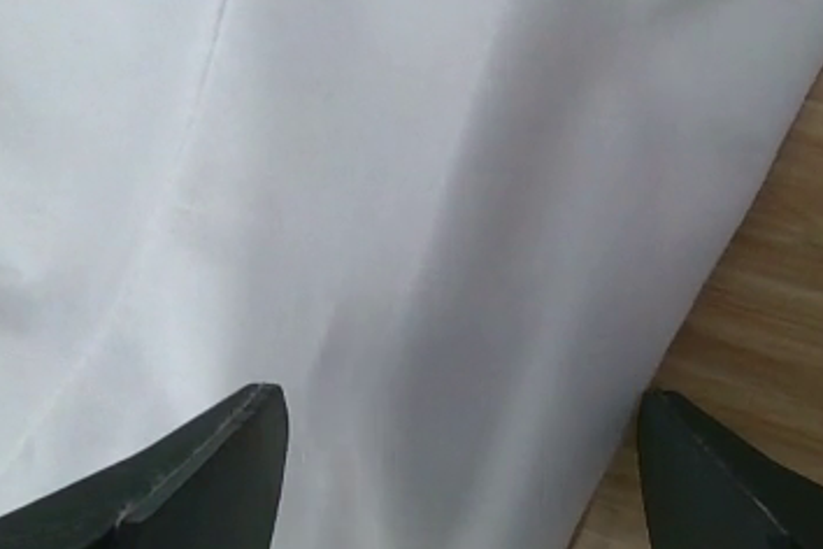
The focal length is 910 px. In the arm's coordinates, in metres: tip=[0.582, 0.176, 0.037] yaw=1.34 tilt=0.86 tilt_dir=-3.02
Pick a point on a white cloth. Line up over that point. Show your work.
White cloth: at (363, 75)
Going straight down, the gripper lands at: (481, 399)
Gap right in the image ≈ -0.021 m
Gap up in the image ≈ 0.057 m
Image right, in the arm's axes = (cos(yaw), sin(yaw)) = (cos(1.34), sin(1.34)) = (0.229, 0.973)
Image up, in the arm's axes = (-sin(yaw), cos(yaw)) = (-0.973, 0.229)
Move = gap right * image right + gap up * image up = -0.021 * (0.229, 0.973) + 0.057 * (-0.973, 0.229) = (-0.060, -0.007) m
Target = tip + move = (0.582, 0.176) + (-0.060, -0.007) = (0.522, 0.169) m
Length of the move = sqrt((-0.060)^2 + (-0.007)^2) = 0.060 m
Lined up to begin with (within 0.02 m)? 0.060 >= 0.02, so no
